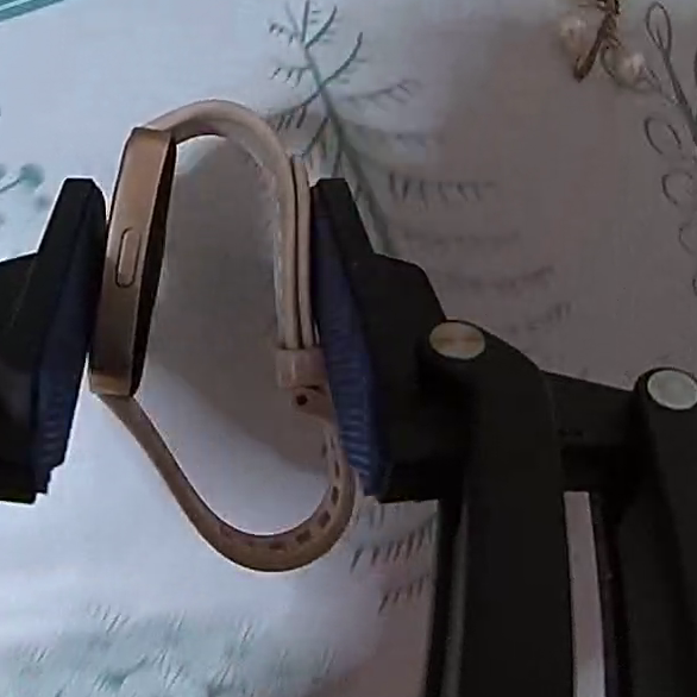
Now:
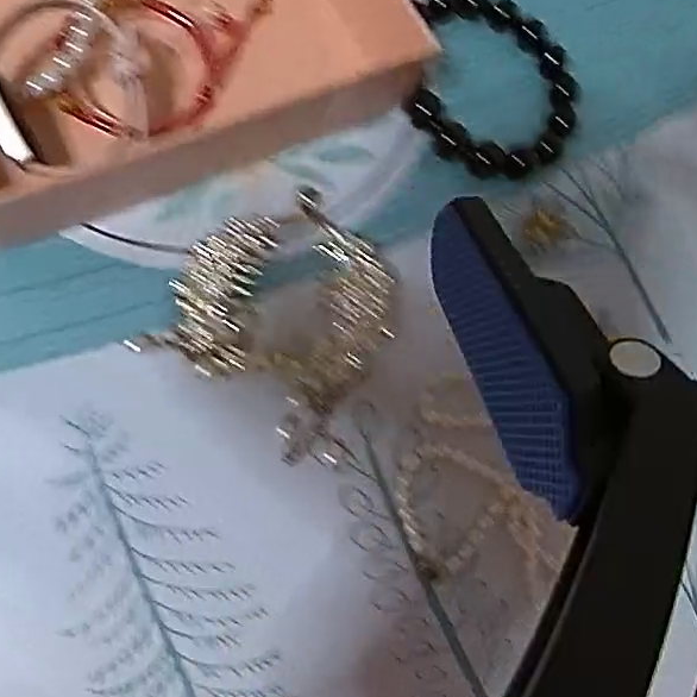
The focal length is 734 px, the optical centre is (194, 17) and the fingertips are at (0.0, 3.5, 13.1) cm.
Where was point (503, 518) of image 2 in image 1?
out of view
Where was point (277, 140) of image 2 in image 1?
out of view
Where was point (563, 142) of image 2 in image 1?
out of view
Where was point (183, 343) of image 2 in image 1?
out of view
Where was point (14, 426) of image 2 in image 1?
[211, 33]
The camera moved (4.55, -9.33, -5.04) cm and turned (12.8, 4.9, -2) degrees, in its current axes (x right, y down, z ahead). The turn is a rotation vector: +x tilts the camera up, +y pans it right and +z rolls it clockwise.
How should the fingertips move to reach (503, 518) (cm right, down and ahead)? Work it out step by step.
In image 1: out of view, so can't triangulate
Depth by eye ~ 19.1 cm
Right of the camera ~ 10.6 cm
Down from the camera ~ 17.1 cm
From the fingertips = (right, down, depth) - fingertips = (10.6, 17.1, 19.1) - (0.0, 3.5, 13.1) = (10.6, 13.6, 6.0) cm
Between the fingers? no
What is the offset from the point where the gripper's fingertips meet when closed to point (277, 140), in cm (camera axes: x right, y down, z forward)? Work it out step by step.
In image 1: out of view, so can't triangulate
Depth by eye ~ 25.7 cm
Right of the camera = (x - centre x) * depth / focal length = (277 - 194) * 25.7 / 734 = 2.9 cm
Down from the camera = (y - centre y) * depth / focal length = (140 - 17) * 25.7 / 734 = 4.3 cm
From the fingertips = (right, down, depth) - fingertips = (2.9, 4.3, 25.7) - (0.0, 3.5, 13.1) = (2.9, 0.8, 12.6) cm
Between the fingers? no
